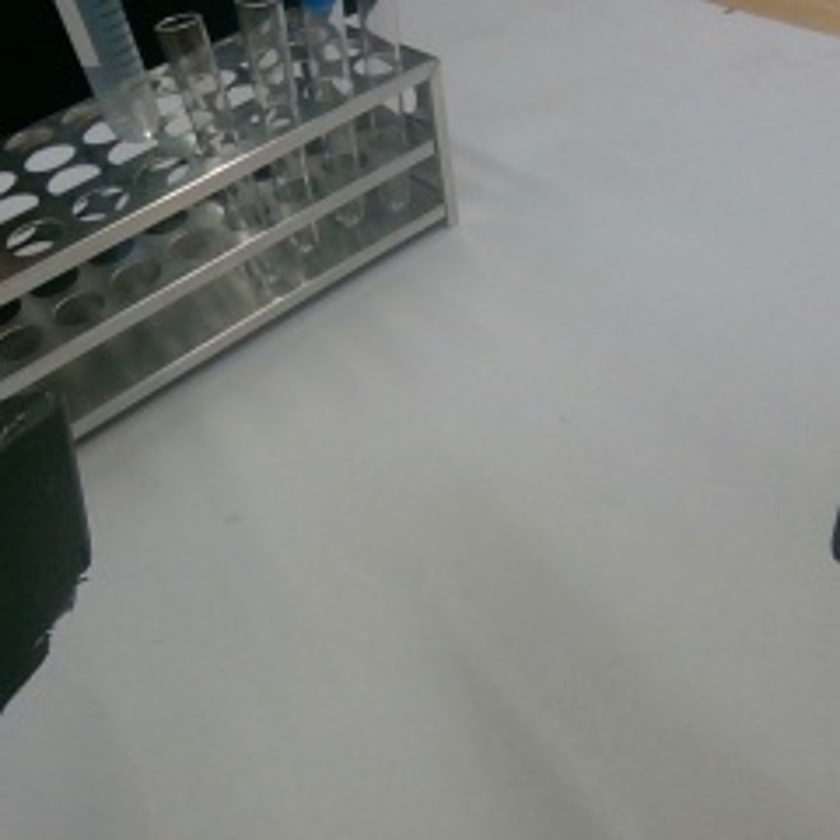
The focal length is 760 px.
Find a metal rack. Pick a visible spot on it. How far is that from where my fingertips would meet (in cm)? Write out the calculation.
Where the fingertips would meet: at (465, 464), depth ~ 11.2 cm
Metal rack: at (43, 271), depth ~ 23.2 cm
Forward = object depth - fingertip depth = 23.2 - 11.2 = 12.0 cm
Right of the fingertips ~ -11.9 cm
Down from the fingertips ~ -5.2 cm
Straight-line distance = sqrt(forward**2 + right**2 + down**2) = sqrt(12.0**2 + (-11.9)**2 + (-5.2)**2) = 17.7 cm
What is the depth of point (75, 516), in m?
0.082
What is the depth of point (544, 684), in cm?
19.5
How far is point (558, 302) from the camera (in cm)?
29.0
